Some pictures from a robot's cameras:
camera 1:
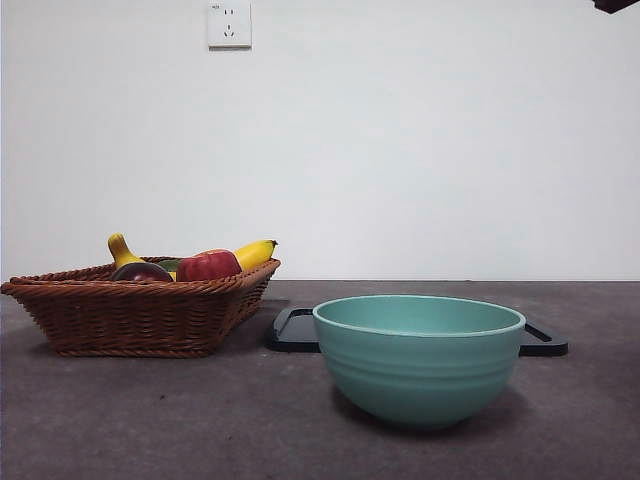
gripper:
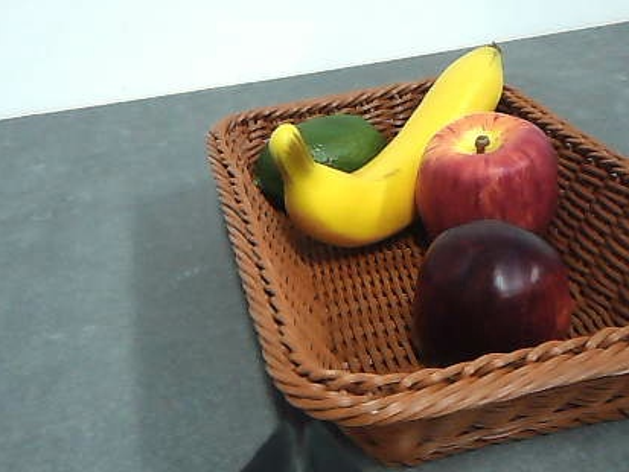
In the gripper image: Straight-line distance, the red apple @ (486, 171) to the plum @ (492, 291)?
The distance from the red apple @ (486, 171) to the plum @ (492, 291) is 8.5 centimetres.
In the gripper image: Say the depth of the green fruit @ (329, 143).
The green fruit @ (329, 143) lies at roughly 41.1 centimetres from the camera.
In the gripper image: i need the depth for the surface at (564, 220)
Measured from the camera, the surface at (564, 220) is 36.1 centimetres away.
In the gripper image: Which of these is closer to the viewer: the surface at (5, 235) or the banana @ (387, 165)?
Of the two, the surface at (5, 235) and the banana @ (387, 165), the one nearest the camera is the banana @ (387, 165).
